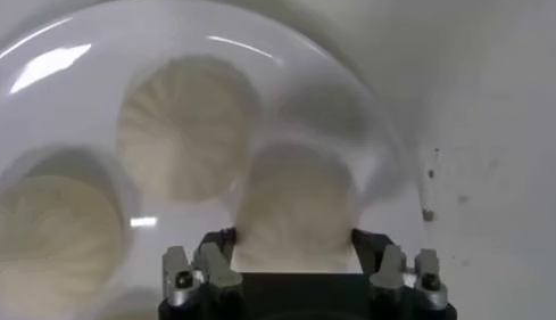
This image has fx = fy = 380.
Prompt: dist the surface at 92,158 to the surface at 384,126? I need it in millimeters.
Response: roughly 186 mm

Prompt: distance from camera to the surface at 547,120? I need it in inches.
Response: roughly 10.9 in

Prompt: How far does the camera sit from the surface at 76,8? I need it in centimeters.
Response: roughly 23.8 cm

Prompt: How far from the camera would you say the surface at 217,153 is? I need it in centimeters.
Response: roughly 22.9 cm

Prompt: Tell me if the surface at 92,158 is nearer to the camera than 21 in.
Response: yes

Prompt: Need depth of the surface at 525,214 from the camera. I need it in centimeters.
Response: roughly 27.8 cm

